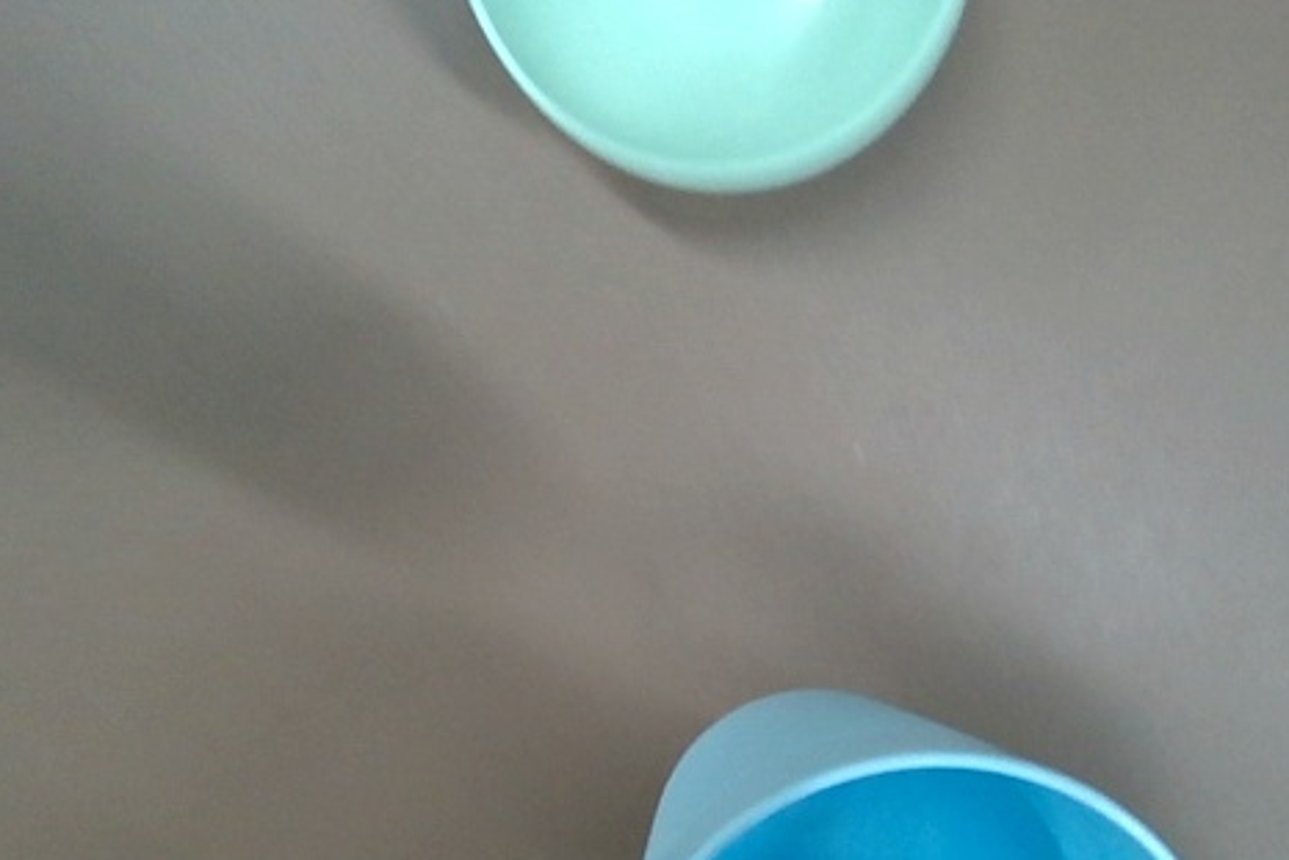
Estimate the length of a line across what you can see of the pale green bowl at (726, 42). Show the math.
Real span ≈ 11.8 cm
Opposite edges: (493, 41), (947, 41)
Apparent span = 947 − 493 = 454 px
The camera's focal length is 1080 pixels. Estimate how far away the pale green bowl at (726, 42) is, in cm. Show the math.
Depth = focal length × real span ÷ apparent span = 1080 × 11.8 ÷ 454 = 28.1 cm
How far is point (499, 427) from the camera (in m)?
0.351
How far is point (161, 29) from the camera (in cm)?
30.7
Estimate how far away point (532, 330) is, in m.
0.344
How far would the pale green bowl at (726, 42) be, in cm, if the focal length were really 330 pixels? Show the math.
Depth = focal length × real span ÷ apparent span = 330 × 11.8 ÷ 454 = 8.6 cm
